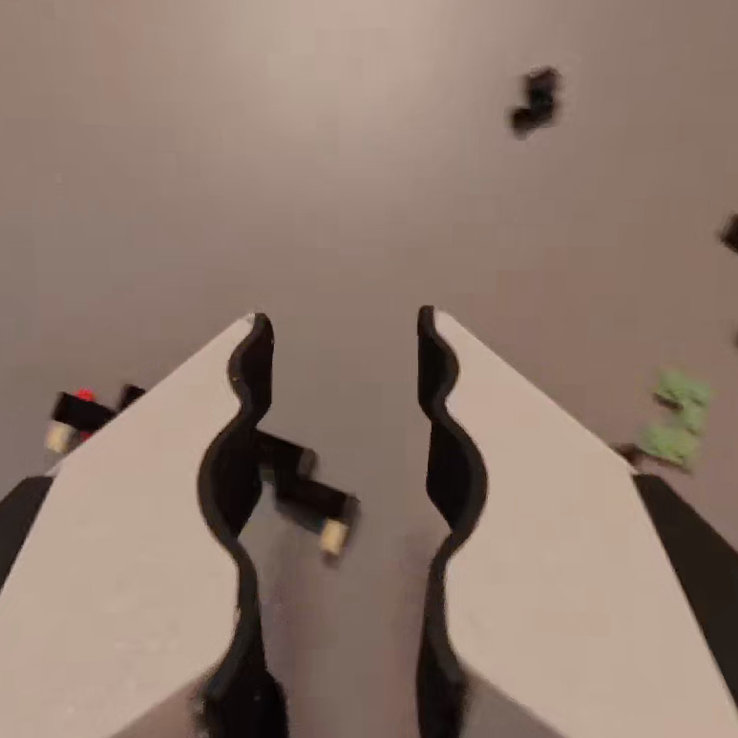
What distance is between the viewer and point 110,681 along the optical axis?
6.7 centimetres

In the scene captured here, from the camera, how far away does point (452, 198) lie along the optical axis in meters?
0.230

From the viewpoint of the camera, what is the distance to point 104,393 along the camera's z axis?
21.9cm

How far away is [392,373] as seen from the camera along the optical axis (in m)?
0.222

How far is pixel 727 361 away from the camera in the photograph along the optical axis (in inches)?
8.86
